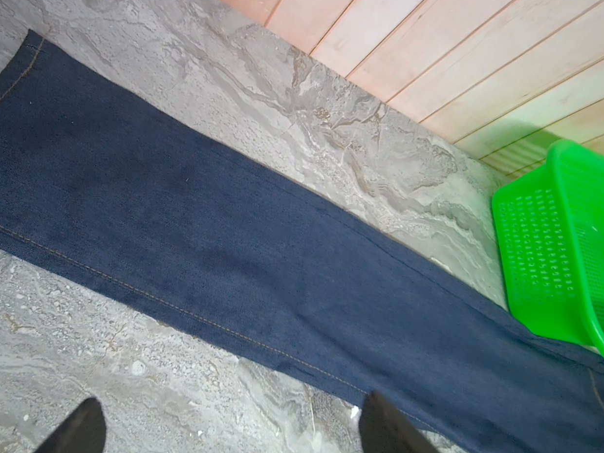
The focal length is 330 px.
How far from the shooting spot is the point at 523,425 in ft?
1.57

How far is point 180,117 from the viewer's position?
12.06 inches

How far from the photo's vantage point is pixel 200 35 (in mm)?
341

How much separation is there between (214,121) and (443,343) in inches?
14.03

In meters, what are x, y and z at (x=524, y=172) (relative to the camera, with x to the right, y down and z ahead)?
(0.369, -0.088, 0.664)

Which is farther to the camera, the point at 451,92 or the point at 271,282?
the point at 451,92

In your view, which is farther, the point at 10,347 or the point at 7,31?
the point at 7,31

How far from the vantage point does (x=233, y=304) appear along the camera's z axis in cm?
29.3

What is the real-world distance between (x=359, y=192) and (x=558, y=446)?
0.40 meters

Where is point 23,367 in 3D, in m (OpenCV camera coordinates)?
(-0.192, 0.092, 0.192)

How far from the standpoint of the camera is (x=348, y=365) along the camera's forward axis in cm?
34.5

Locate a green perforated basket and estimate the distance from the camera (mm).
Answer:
[594, 253], 705 mm

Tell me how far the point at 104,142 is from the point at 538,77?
1.741ft

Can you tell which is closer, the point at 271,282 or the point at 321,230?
the point at 271,282

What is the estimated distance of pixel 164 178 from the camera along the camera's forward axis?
28.2 centimetres

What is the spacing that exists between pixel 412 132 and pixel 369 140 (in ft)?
0.29

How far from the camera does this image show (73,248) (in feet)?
0.74

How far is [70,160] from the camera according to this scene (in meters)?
0.24
